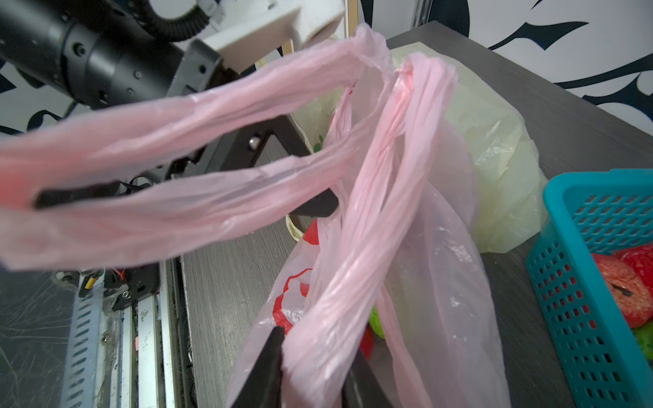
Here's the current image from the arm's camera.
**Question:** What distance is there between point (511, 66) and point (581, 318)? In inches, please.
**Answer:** 19.0

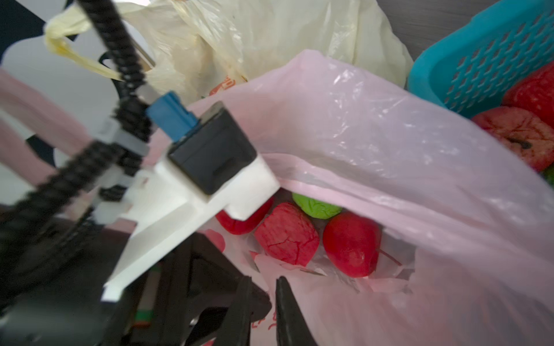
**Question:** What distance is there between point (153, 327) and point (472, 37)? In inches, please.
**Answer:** 10.1

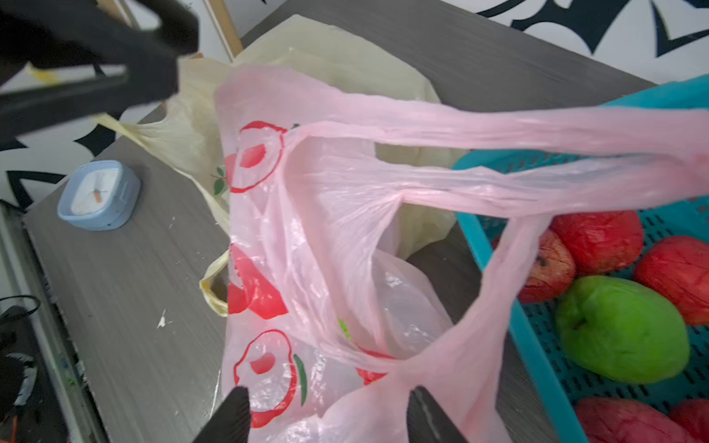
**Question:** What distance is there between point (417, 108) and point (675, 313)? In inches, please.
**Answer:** 8.9

